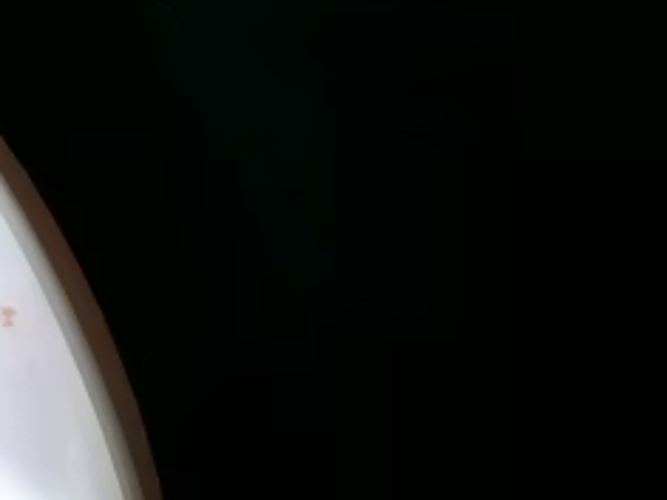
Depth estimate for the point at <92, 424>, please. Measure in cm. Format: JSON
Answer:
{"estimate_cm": 9}
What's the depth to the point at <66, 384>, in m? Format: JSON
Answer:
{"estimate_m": 0.10}
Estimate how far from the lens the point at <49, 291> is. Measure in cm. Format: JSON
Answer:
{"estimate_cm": 9}
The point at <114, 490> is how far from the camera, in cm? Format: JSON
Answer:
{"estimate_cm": 9}
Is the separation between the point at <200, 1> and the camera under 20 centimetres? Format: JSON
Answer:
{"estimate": true}
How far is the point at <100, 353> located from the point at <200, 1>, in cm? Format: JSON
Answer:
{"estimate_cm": 4}
